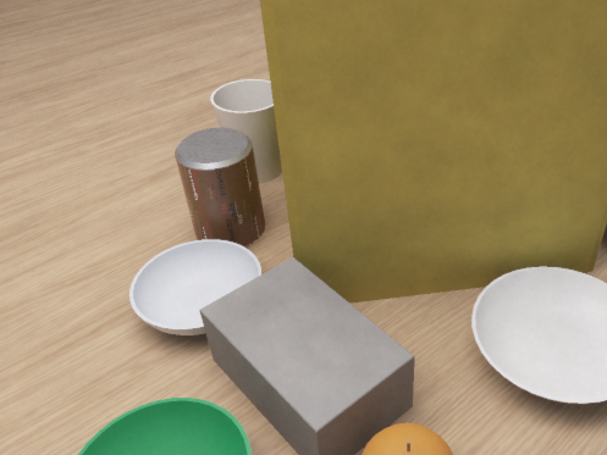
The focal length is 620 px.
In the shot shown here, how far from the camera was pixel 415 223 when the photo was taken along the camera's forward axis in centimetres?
53.2

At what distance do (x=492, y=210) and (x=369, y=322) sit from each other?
0.502 ft

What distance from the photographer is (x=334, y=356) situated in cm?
45.9

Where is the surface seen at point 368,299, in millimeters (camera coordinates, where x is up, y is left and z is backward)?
(-69, -62, -588)

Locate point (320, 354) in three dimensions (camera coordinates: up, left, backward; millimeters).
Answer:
(-95, -13, -463)

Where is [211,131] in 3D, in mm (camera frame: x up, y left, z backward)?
(97, 90, -642)

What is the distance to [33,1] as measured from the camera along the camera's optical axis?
130.5 centimetres

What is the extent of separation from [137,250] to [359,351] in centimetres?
31.3

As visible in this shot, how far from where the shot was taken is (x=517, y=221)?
537 millimetres

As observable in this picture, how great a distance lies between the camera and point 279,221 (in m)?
0.697

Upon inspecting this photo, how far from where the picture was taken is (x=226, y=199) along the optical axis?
0.618 m

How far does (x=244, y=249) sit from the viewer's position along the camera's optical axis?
0.614 m

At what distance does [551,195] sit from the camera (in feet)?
1.709

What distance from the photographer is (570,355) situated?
508 mm
